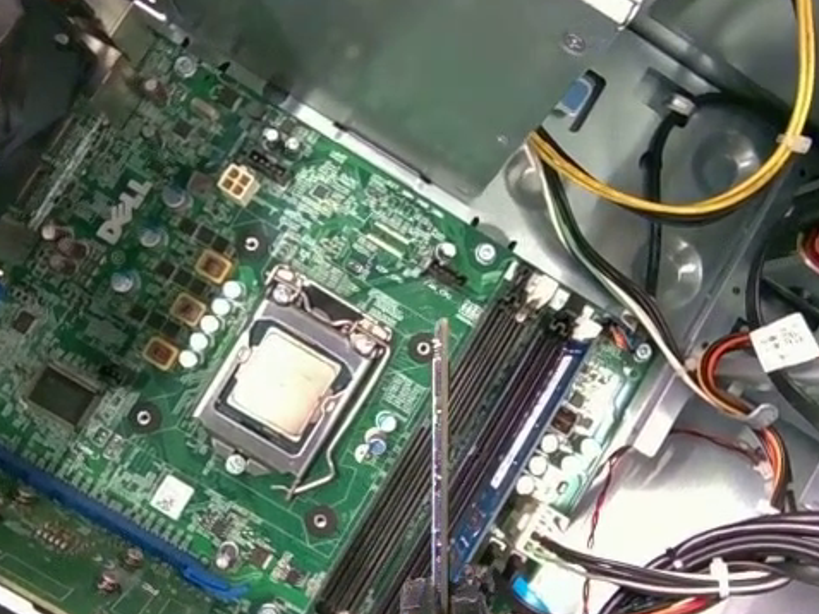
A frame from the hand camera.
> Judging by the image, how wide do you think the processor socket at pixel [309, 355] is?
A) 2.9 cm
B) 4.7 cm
B)
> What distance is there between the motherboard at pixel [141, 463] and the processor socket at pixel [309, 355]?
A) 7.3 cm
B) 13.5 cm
A)
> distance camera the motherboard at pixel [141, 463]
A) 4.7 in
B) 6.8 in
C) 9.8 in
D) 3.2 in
C)
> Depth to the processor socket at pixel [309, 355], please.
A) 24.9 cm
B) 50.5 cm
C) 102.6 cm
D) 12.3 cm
A)
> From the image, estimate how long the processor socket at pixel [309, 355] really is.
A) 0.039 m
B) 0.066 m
B)
